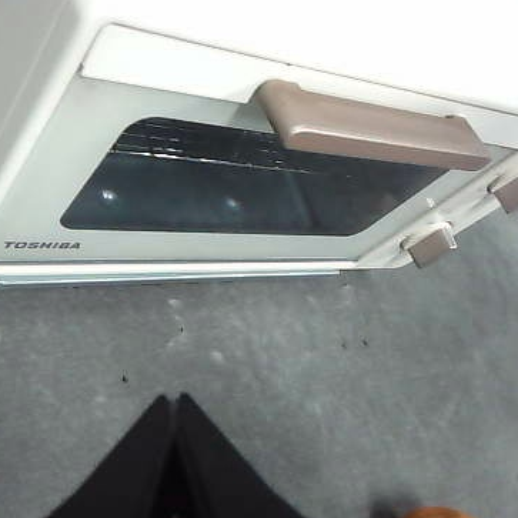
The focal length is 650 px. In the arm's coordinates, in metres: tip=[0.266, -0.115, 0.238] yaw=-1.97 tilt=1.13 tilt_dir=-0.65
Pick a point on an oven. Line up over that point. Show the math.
Oven: at (250, 100)
Where the gripper would land: below the image
Gap right in the image ≈ 0.046 m
Gap up in the image ≈ 0.158 m
Image right, in the arm's axes = (cos(yaw), sin(yaw)) = (cos(-1.97), sin(-1.97)) = (-0.389, -0.921)
Image up, in the arm's axes = (-sin(yaw), cos(yaw)) = (0.921, -0.389)
Move = gap right × image right + gap up × image up = 0.046 × (-0.389, -0.921) + 0.158 × (0.921, -0.389) = (0.128, -0.104) m
New position = tip + move = (0.266, -0.115) + (0.128, -0.104) = (0.394, -0.219) m
Distance to move = √(0.128² + (-0.104)²) = 0.165 m
Lined up before the move (within 0.02 m)? 0.165 ≥ 0.02, so no
